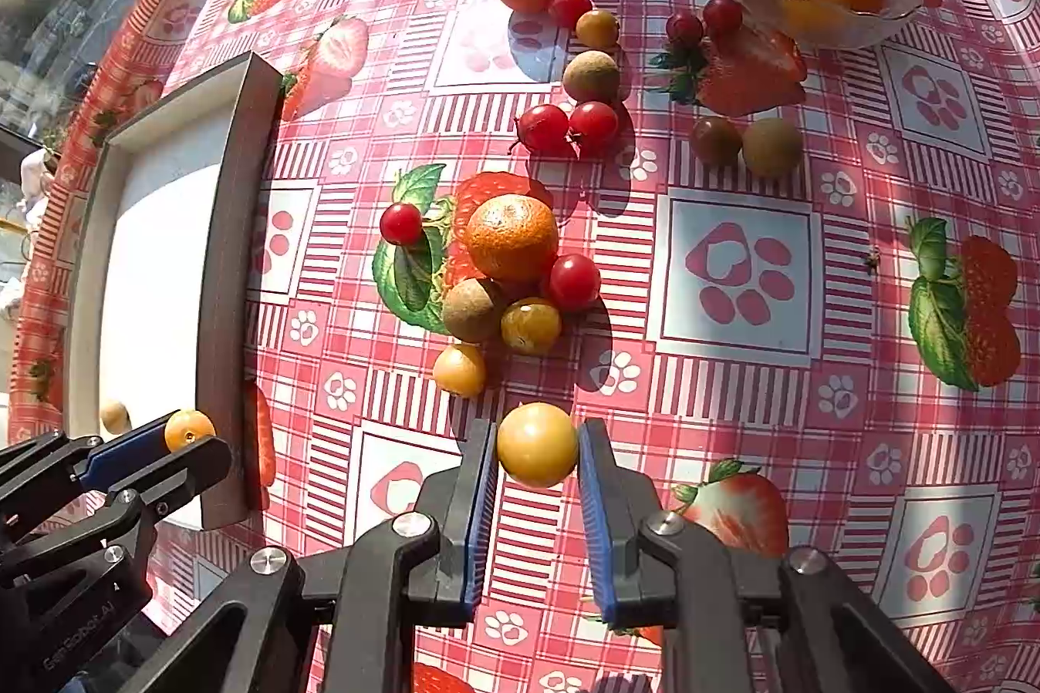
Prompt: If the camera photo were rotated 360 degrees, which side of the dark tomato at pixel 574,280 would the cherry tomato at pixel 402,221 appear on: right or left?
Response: Left

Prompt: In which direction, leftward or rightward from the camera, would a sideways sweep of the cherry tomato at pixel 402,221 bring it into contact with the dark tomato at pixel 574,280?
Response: Rightward

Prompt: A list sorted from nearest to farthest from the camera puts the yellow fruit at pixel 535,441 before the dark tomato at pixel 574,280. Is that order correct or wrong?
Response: Correct

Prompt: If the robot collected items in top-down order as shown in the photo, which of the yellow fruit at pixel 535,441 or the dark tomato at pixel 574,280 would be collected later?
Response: The yellow fruit

